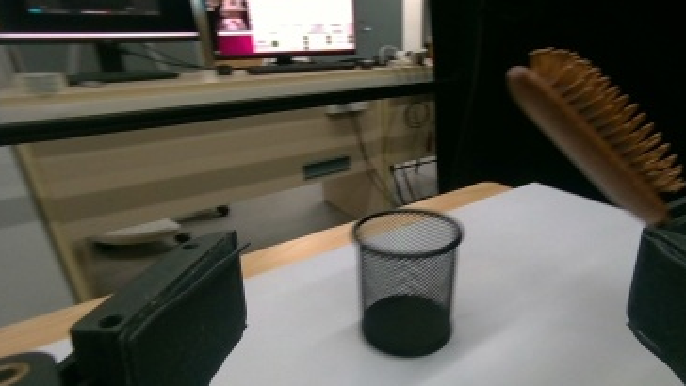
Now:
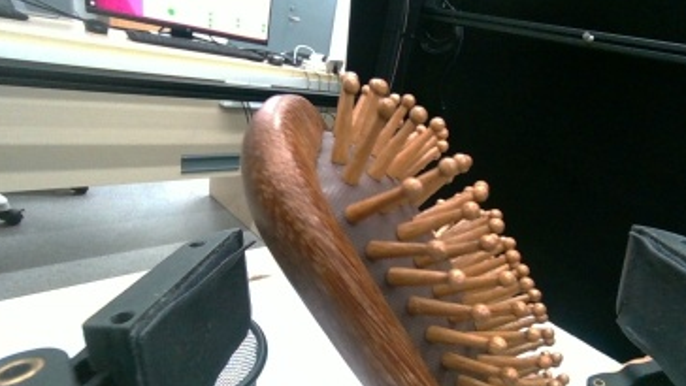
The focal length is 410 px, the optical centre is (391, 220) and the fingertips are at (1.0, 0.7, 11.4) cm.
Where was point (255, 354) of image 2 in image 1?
[454, 233]
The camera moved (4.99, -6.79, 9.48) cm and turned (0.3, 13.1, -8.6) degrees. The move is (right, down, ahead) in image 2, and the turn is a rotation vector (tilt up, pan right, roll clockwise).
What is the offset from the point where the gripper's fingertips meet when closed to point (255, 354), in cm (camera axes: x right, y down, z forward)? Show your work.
Same point in image 1: (454, 233)
Lens distortion: small
Without the rotation = (454, 233) rotated by (-0.3, -13.1, 8.6) degrees = (357, 237)
Parallax in y = 237 - 354 = -117 px
Pixels from centre = 237 - 220 = 17 px
Depth = (focal length × move down - pixels from centre × move ahead) / parallax = (410 × (-6.79) - 17 × 9.48) / (-117) = (-2783.9 - 161.16) / (-117) = -2945.06 / (-117) = 25.2 cm
Right of the camera = (x - centre x) × depth / focal length = (255 - 391) × 25.2 / 410 = -8.4 cm
Down from the camera = (y - centre y) × depth / focal length = (354 - 220) × 25.2 / 410 = 8.2 cm
From the fingertips = (right, down, depth) - fingertips = (-8.4, 8.2, 25.2) - (1.0, 0.7, 11.4) = (-9.4, 7.5, 13.8) cm
Would closing now pinch that exact spot? no
